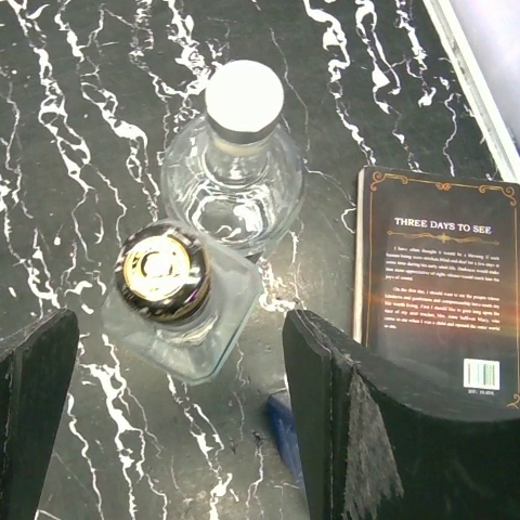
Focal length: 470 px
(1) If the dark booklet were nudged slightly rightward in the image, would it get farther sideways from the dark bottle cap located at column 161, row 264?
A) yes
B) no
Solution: A
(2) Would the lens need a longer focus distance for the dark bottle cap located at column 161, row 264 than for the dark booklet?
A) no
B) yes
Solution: A
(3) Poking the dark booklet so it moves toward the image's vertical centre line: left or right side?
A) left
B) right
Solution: B
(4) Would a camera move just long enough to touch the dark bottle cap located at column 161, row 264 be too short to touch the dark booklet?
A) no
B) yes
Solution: B
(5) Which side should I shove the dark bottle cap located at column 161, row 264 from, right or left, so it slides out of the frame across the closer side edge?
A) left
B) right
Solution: B
